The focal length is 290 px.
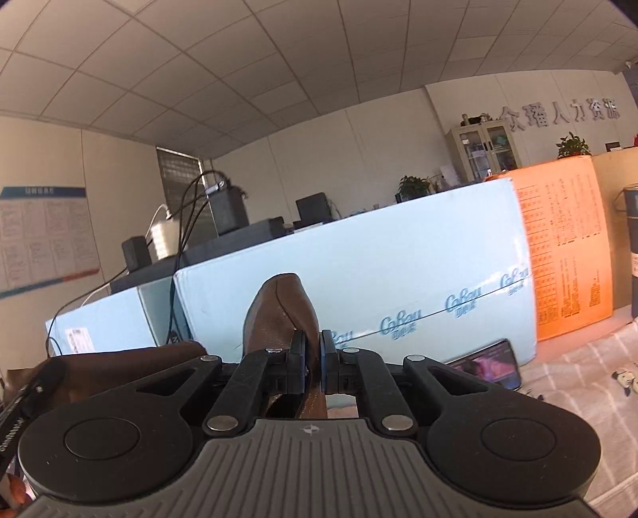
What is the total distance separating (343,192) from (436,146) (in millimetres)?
1312

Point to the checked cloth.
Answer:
[577, 382]

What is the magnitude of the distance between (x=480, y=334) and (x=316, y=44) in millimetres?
2561

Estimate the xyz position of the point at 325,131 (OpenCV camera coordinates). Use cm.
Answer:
(19.4, -167.6, 347.8)

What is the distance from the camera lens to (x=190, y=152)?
3.347 meters

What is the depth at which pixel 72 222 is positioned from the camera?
1.712 m

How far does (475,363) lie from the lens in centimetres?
30.3

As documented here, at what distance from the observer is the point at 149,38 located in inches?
51.10

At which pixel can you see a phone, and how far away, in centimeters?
(488, 365), 29.9 centimeters

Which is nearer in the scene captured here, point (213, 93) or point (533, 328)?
point (533, 328)

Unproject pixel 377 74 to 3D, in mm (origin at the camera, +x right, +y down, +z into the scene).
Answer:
(741, -2095, 2742)

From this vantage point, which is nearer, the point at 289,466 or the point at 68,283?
the point at 289,466

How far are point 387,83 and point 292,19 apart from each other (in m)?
1.796

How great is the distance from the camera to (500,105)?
2857 mm

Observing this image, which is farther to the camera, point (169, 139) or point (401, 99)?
point (401, 99)

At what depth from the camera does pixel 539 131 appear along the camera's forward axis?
276.2cm

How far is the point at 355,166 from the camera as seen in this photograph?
3467mm

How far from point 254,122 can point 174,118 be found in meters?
1.022

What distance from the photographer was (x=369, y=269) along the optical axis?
0.308m
